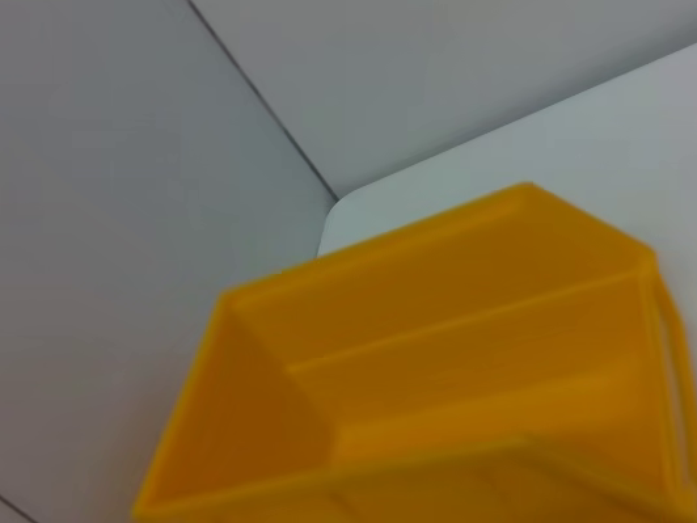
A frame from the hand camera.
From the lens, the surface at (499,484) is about 29 cm away.
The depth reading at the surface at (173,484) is 36 cm.
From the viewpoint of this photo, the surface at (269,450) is 43 cm away.
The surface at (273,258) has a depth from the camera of 62 cm.
